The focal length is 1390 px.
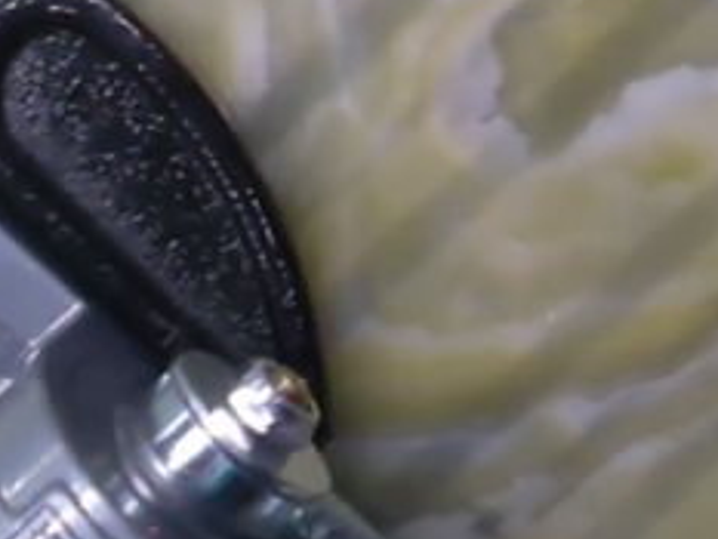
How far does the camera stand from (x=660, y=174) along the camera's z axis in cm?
29.4

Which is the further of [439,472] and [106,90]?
[439,472]

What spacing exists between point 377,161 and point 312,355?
0.044 metres

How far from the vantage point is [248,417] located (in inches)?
9.35

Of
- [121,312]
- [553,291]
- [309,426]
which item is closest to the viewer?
[309,426]

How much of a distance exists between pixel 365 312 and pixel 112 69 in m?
0.071

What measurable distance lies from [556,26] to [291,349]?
0.087 meters

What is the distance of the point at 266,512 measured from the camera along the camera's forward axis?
237 mm

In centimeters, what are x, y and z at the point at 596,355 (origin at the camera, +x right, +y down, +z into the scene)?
(5.1, 1.9, 30.0)

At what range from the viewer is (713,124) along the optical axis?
292mm

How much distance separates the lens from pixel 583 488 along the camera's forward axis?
0.997 ft

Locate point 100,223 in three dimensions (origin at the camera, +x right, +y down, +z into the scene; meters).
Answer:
(-0.049, -0.009, 0.282)

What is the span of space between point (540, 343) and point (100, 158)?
9.8 centimetres

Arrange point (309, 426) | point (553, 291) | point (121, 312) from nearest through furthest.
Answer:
point (309, 426)
point (121, 312)
point (553, 291)

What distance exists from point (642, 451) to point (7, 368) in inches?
5.21

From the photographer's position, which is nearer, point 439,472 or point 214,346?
point 214,346

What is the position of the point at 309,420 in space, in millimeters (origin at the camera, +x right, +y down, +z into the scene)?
(-8, 26, 244)

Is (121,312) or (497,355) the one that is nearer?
(121,312)

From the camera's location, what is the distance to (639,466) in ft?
0.994

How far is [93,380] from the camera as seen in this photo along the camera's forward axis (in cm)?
24.5

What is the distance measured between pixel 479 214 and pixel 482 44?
1.41 inches

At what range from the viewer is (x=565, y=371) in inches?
11.83

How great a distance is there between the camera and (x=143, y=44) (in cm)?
27.9
